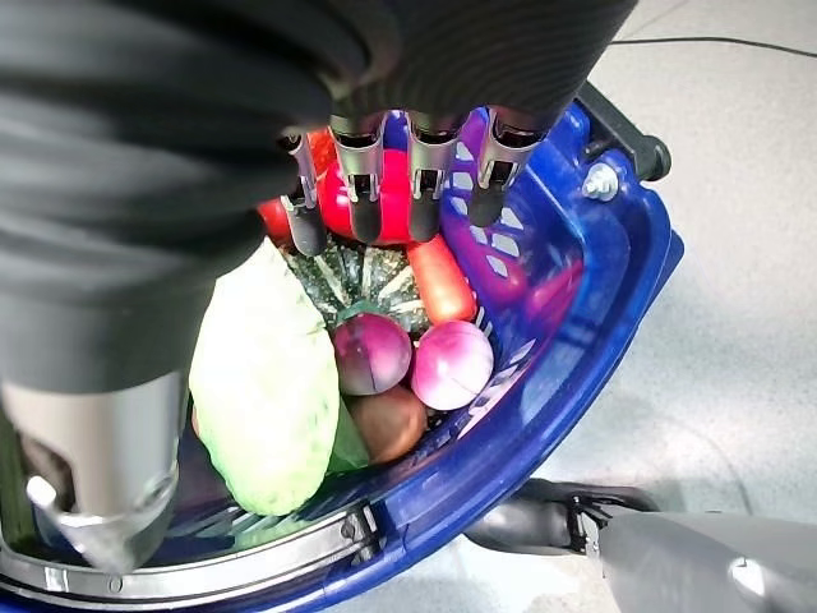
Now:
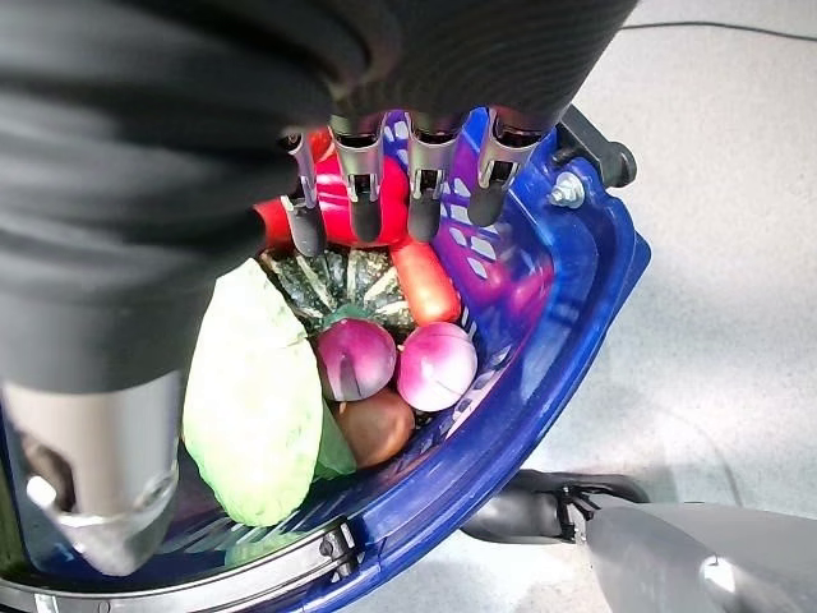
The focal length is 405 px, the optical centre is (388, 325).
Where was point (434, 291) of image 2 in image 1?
[450, 291]
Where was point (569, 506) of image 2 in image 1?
[580, 515]
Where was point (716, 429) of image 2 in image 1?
[731, 444]
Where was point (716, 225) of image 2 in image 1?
[733, 238]
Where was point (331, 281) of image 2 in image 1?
[346, 277]
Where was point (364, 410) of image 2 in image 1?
[377, 406]
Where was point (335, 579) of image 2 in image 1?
[355, 562]
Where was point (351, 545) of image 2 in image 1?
[374, 529]
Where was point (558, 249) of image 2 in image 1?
[589, 241]
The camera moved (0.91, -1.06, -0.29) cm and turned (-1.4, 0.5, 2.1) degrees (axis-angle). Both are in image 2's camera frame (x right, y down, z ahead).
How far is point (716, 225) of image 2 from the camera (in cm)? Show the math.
Same point in image 1: (733, 238)
Lens distortion: small
With the camera's turn undone = (733, 238) rotated by (1.4, -0.5, -2.1) degrees = (725, 216)
Parallax in x = 725 − 716 = 9 px, too small to triangulate
Depth ≈ 49.7 cm
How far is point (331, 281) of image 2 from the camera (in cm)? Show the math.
Same point in image 1: (346, 277)
Lens distortion: small
With the camera's turn undone = (346, 277) rotated by (1.4, -0.5, -2.1) degrees = (340, 269)
Parallax in y = 269 − 281 = -12 px
Pixels from centre = 269 − 325 = -56 px
Depth = (focal length × move down − pixels from centre × move ahead) / parallax = (405 × (-1.06) − (-56) × (-0.29)) / (-12) = (-429.3 − 16.24) / (-12) = -445.54 / (-12) = 37.1 cm
